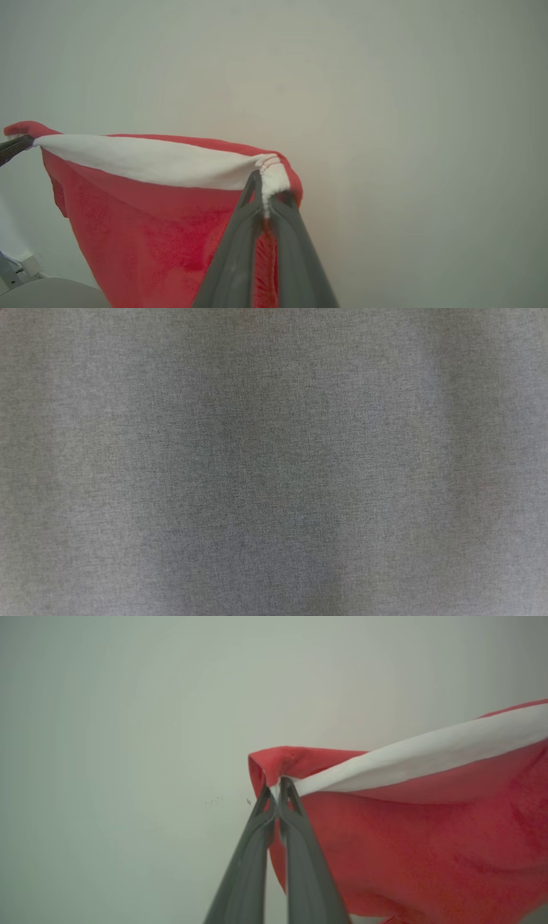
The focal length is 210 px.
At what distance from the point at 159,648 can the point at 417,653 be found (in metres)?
0.346

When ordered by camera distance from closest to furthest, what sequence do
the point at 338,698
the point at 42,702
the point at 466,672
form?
the point at 42,702, the point at 338,698, the point at 466,672

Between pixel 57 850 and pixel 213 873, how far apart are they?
163 mm

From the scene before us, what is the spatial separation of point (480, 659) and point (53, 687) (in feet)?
1.971

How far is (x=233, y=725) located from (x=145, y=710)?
3.46 inches

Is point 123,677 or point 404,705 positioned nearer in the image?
point 123,677

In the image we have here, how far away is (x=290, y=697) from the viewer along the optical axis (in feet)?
0.806

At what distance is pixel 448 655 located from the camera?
31.3cm

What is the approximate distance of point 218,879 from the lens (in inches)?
10.28

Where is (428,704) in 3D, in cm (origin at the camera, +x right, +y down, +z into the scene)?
(25.1, -12.2, 31.9)

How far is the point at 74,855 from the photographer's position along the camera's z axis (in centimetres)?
20.6

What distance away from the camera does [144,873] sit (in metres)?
0.232

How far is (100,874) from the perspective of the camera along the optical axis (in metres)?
0.217

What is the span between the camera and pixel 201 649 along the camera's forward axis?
207 millimetres

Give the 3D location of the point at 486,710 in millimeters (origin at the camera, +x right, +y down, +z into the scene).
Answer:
(412, -133, 371)

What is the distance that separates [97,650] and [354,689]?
286 mm

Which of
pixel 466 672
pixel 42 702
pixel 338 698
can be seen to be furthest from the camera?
pixel 466 672

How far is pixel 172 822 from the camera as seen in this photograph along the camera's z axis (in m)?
0.231

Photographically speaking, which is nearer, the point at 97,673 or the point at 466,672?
the point at 97,673

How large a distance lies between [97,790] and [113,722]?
0.071 meters

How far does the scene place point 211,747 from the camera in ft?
0.751

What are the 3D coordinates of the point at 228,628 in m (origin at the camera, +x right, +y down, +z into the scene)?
(-0.044, -0.158, 0.210)

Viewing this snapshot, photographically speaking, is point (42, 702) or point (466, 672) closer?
point (42, 702)
